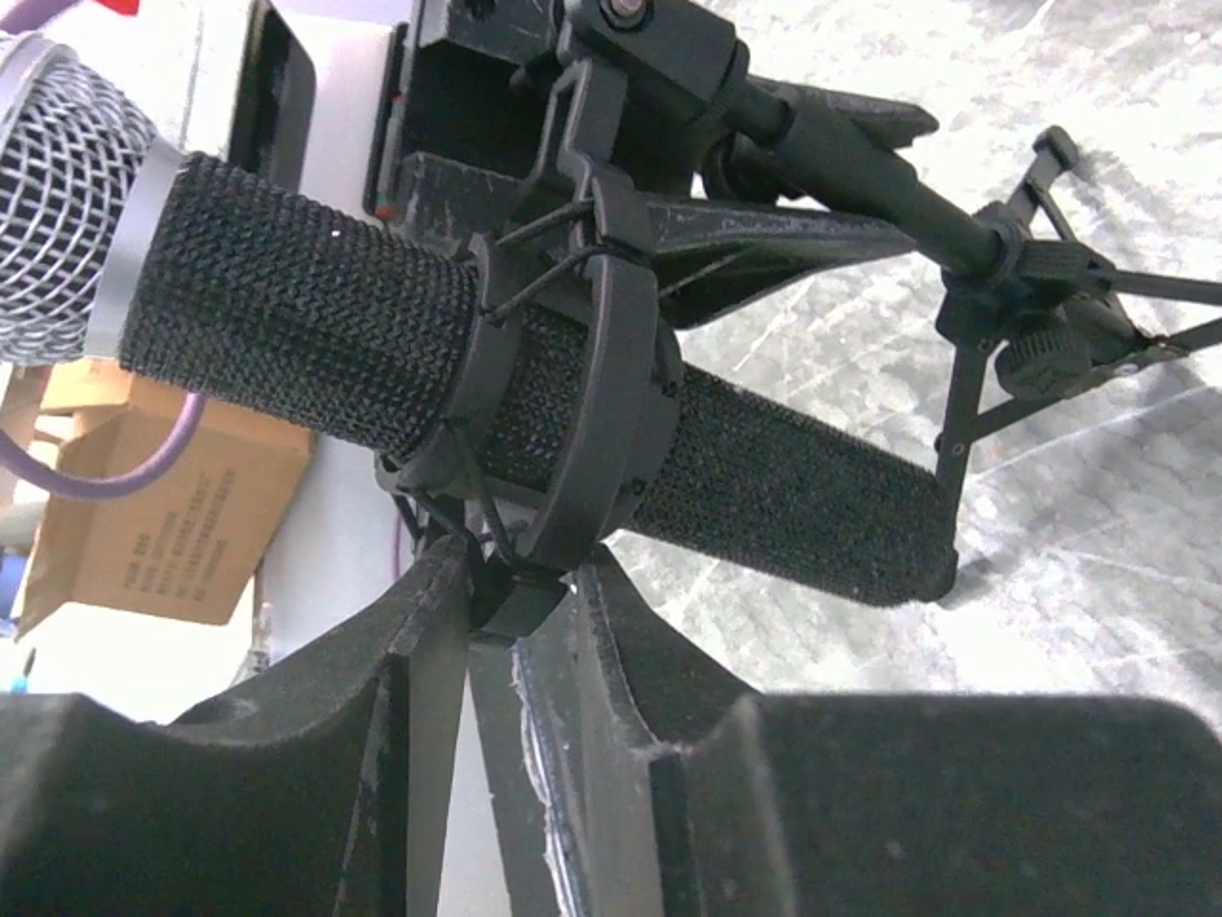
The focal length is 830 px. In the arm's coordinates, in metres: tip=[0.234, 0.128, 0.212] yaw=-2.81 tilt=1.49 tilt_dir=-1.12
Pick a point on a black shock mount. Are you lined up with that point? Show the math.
Black shock mount: at (606, 421)
Going straight down, the gripper lands at: (1082, 724)
Offset right in the picture ≈ 0.031 m (as if seen from straight overhead; perspective puts the point's pixel left of the landing spot)
Offset up in the picture ≈ 0.010 m
Picture right, in the arm's axes = (cos(yaw), sin(yaw)) = (cos(-2.81), sin(-2.81)) = (-0.946, -0.326)
Picture up, in the arm's axes = (-sin(yaw), cos(yaw)) = (0.326, -0.946)
Move = offset right × picture right + offset up × picture up = 0.031 × (-0.946, -0.326) + 0.010 × (0.326, -0.946) = (-0.026, -0.020) m
Goal = tip + move = (0.234, 0.128) + (-0.026, -0.020) = (0.208, 0.108) m
Length of the move = √((-0.026)² + (-0.020)²) = 0.033 m
Lined up (within 0.02 m)? 0.033 ≥ 0.02, so no
